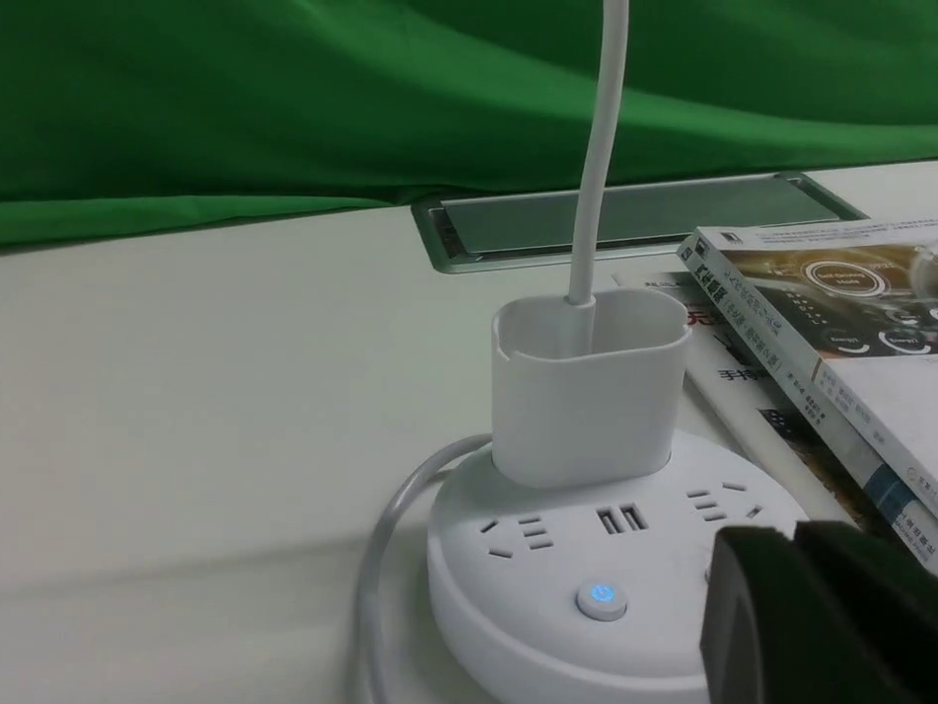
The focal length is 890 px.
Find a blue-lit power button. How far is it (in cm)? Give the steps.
Position in the image: (599, 595)
Edges: (576, 600), (626, 600)
Size in the image = 626 − 576 = 50 px
True size ≈ 1.6 cm
Depth = focal length × true size / size in the image = 890 × 1.6 / 50 = 28.5 cm
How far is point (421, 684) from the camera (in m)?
0.299
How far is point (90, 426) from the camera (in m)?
0.434
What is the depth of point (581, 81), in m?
0.645
